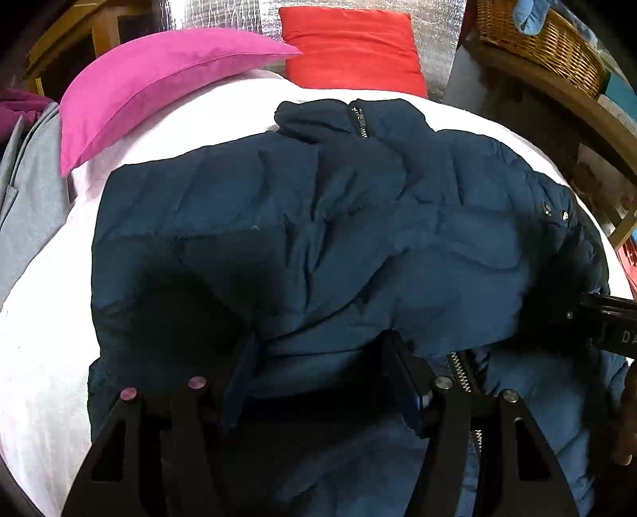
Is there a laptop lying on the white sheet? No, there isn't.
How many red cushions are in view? There is one red cushion.
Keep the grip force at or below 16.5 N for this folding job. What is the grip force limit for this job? The grip force limit is 16.5 N.
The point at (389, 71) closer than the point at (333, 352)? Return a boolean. false
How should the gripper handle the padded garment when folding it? Grip the fabric gently and keep the jaws clear of the zip so it doesn't snag.
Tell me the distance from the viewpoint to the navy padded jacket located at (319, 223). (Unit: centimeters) 13.7
